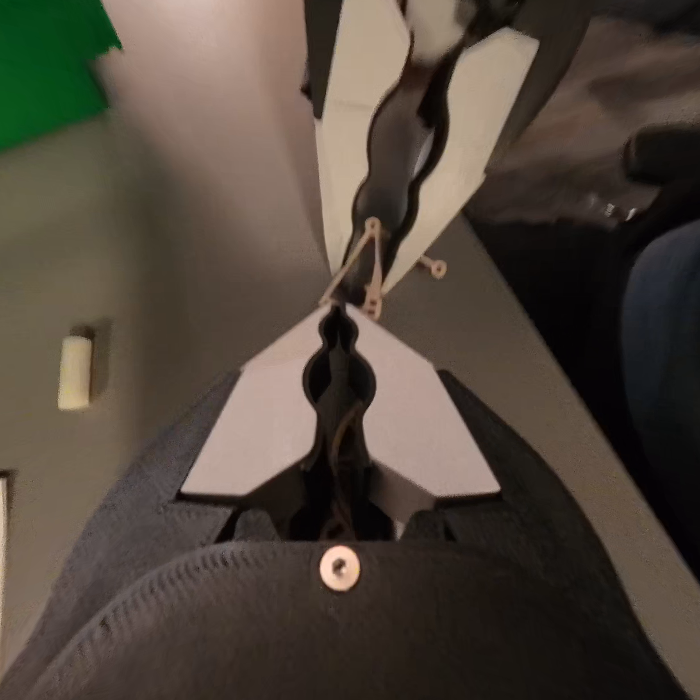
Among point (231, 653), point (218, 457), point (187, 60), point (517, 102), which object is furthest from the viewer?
point (187, 60)

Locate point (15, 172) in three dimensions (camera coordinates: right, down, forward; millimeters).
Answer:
(-163, -87, 156)

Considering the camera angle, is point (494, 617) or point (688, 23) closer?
point (494, 617)

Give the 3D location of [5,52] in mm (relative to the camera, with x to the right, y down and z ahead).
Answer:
(-139, -120, 128)

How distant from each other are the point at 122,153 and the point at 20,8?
0.180ft

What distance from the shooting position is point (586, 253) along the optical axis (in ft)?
1.065

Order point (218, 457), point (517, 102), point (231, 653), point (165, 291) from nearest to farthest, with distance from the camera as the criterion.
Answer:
point (231, 653) → point (218, 457) → point (517, 102) → point (165, 291)

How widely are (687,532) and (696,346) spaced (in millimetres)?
121

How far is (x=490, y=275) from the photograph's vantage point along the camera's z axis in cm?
17.9

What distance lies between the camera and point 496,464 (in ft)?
0.235

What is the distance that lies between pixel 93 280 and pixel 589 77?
6.253 ft

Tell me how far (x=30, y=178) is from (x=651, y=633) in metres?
0.346

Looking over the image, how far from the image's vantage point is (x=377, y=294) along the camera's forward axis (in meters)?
0.155

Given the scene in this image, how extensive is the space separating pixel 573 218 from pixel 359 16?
1.433 ft

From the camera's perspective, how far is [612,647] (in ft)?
0.155

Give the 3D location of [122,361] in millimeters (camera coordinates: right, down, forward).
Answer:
(-98, 5, 141)

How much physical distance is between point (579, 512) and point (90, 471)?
15.9 centimetres

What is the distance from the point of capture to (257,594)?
0.157ft

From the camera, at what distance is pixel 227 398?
87 mm

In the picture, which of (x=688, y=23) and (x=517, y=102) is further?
(x=688, y=23)

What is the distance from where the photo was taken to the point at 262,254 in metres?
0.164

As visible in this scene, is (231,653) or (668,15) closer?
(231,653)

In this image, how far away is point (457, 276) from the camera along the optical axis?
0.581ft
